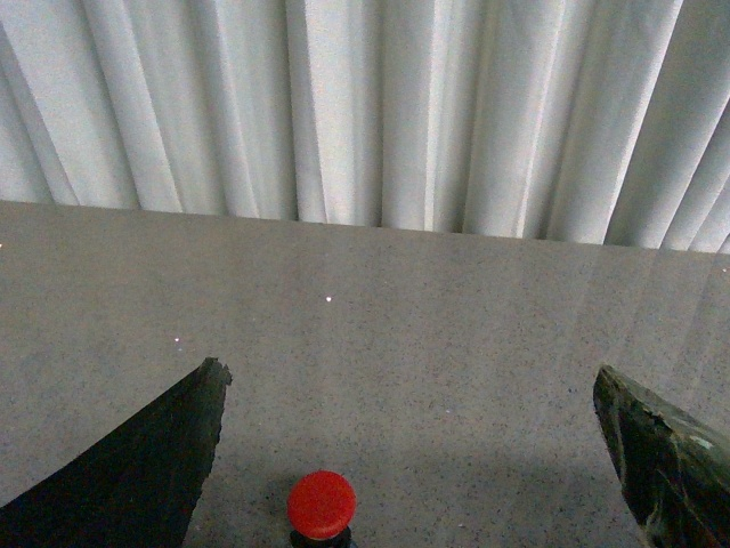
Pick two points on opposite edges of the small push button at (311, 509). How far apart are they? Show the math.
True size ≈ 3.7 cm
Opposite edges: (286, 509), (355, 509)
Apparent size = 355 − 286 = 69 px
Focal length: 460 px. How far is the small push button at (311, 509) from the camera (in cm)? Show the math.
Distance from the camera = focal length × true size ÷ apparent size = 460 × 3.7 ÷ 69 = 24.7 cm
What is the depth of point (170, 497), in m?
0.078
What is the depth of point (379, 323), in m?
0.510
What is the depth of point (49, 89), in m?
0.638
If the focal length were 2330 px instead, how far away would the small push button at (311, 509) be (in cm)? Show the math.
Distance from the camera = focal length × true size ÷ apparent size = 2330 × 3.7 ÷ 69 = 124.9 cm
